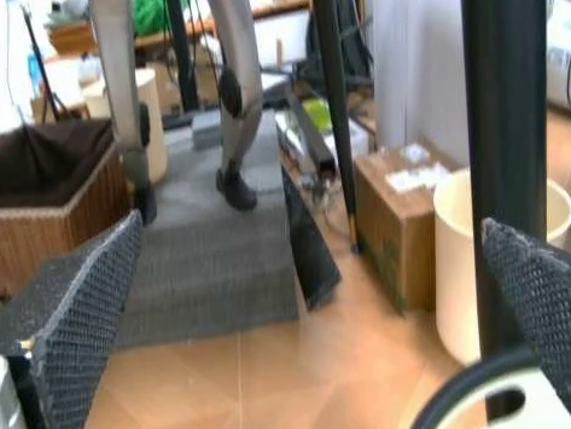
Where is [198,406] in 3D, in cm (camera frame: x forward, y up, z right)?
(80.4, -29.9, -18.1)

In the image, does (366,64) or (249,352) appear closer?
(249,352)

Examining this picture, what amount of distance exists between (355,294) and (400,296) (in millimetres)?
120

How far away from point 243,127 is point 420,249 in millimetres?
490

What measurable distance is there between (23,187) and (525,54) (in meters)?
1.291

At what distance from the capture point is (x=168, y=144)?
159.4cm

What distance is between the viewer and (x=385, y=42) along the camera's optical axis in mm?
1284

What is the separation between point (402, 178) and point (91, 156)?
0.792 meters

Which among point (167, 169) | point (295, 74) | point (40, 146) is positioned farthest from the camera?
point (295, 74)

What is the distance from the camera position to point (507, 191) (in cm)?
27.4

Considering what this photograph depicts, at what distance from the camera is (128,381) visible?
87.7 centimetres

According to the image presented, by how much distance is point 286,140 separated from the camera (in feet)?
5.325

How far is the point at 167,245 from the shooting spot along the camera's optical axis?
1052 mm

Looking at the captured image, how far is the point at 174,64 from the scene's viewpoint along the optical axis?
201.6 centimetres

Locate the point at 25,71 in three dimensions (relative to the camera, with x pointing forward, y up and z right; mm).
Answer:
(2331, 659, -1600)

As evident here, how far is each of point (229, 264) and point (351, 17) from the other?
1.609 meters

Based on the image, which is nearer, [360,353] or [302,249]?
[360,353]

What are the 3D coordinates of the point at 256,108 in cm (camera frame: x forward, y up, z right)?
(99.2, 20.3, -7.4)

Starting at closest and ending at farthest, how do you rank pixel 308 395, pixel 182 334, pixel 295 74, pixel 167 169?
pixel 308 395 < pixel 182 334 < pixel 167 169 < pixel 295 74

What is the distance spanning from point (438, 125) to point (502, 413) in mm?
815

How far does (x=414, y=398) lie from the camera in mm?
756

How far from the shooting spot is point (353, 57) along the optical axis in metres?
2.010
